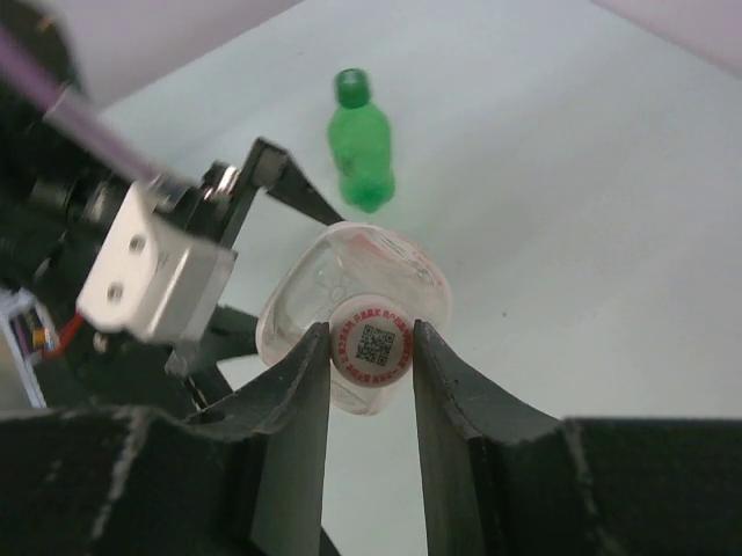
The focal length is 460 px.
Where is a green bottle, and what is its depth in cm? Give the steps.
Pixel: (359, 132)
Opposite edges: (330, 143), (390, 138)
Span in pixels = √((390 - 330)² + (143 - 138)²) = 60 px
Real span ≈ 5.6 cm
Distance = focal length × real span / span in pixels = 460 × 5.6 / 60 = 42.9 cm
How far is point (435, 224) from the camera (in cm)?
49.4
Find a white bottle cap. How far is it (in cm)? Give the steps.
Pixel: (369, 327)
Opposite edges: (371, 294), (371, 387)
Span in pixels = 387 - 294 = 93 px
Real span ≈ 3.0 cm
Distance = focal length × real span / span in pixels = 460 × 3.0 / 93 = 14.8 cm
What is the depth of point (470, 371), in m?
0.101
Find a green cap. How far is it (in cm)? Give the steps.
Pixel: (351, 81)
Opposite edges: (335, 88), (369, 88)
Span in pixels = 369 - 335 = 34 px
Real span ≈ 2.8 cm
Distance = focal length × real span / span in pixels = 460 × 2.8 / 34 = 37.9 cm
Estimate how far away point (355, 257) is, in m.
0.196
